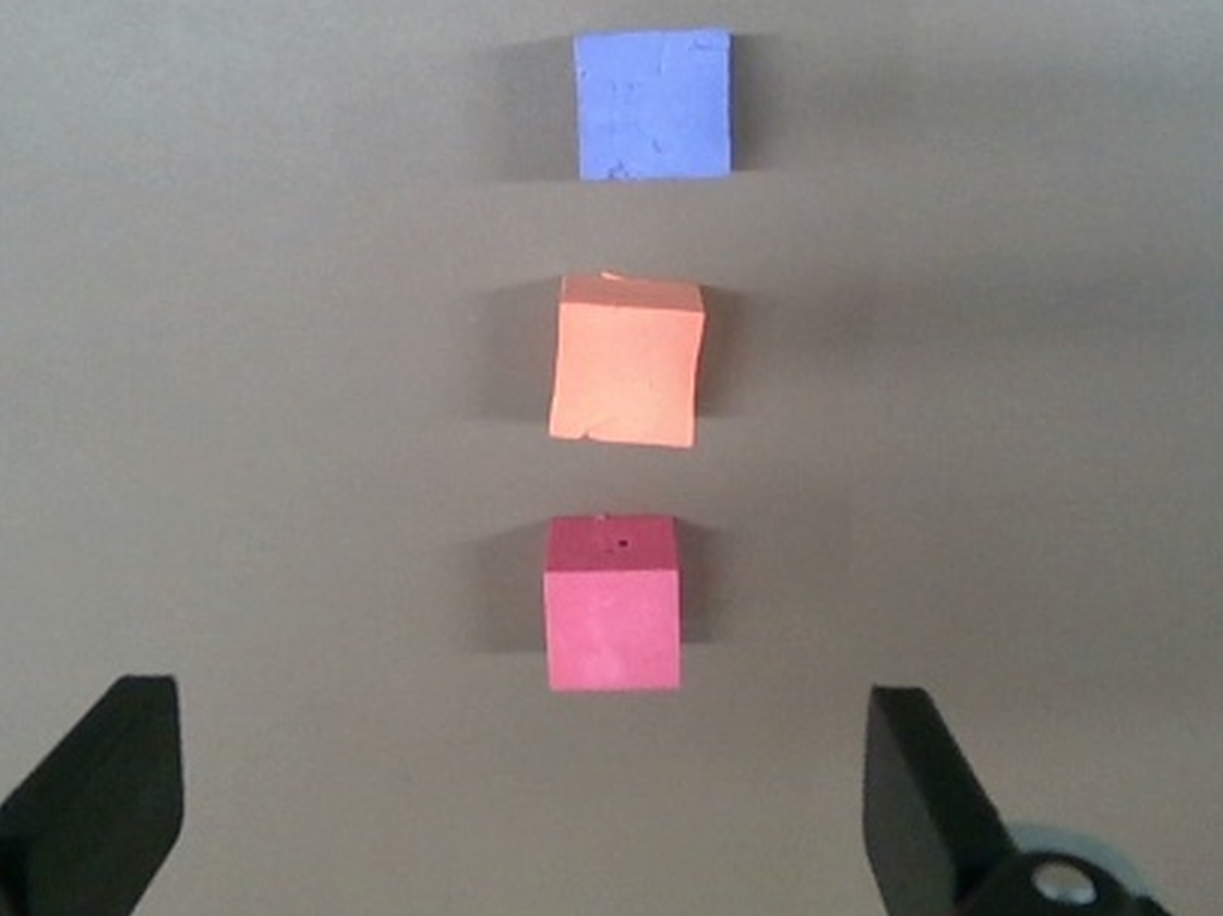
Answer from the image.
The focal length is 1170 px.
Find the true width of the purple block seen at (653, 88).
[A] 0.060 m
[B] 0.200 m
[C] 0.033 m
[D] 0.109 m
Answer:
A
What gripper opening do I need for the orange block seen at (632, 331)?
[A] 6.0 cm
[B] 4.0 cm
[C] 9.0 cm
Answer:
A
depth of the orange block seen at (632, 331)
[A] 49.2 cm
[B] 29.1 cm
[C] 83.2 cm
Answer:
A
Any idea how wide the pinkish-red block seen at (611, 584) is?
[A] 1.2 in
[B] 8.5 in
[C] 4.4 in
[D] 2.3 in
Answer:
D
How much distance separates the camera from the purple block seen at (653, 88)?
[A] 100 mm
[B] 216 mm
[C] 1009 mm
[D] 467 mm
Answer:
D
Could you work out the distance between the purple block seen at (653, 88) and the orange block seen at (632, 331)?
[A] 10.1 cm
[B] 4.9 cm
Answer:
A
